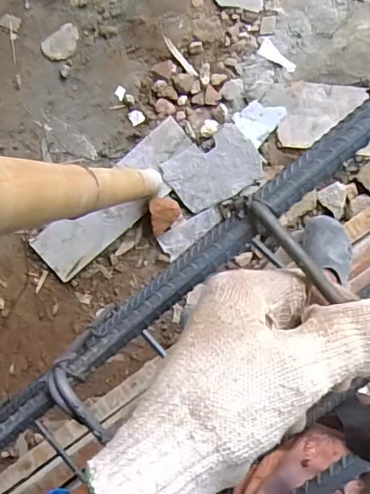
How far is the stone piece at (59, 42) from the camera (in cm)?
130.7
